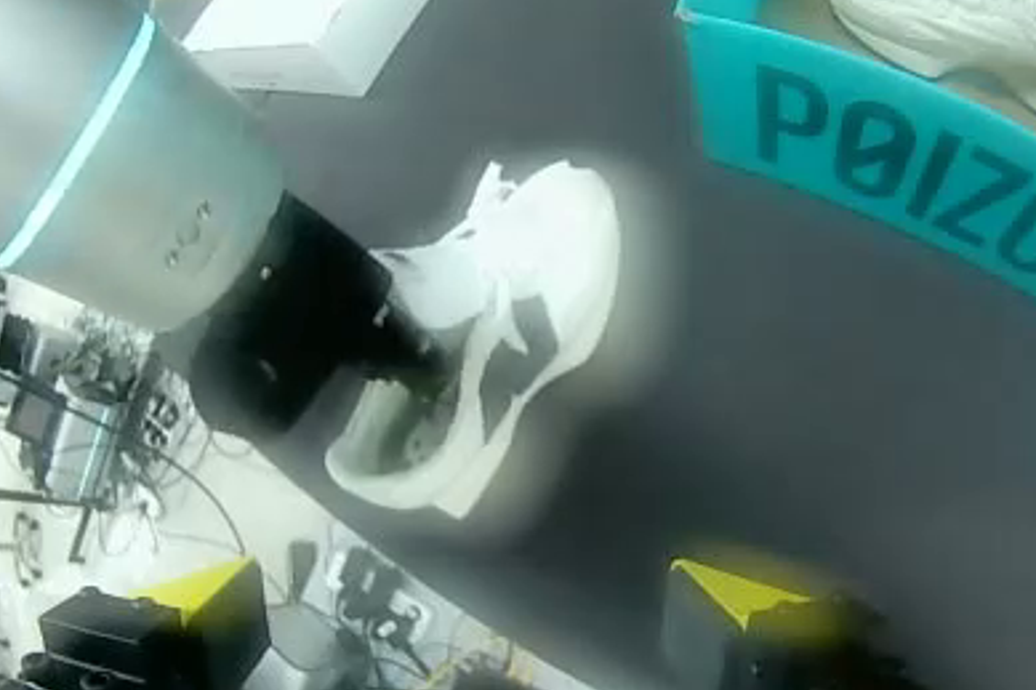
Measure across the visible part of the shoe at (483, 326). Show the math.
Real size ≈ 23.4 cm
Endpoints: (437, 504), (521, 184)
Apparent size = √((521 - 437)² + (504 - 184)²) = 331 px
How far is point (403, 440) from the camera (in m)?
0.387
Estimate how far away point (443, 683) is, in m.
1.037
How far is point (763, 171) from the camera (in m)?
0.373
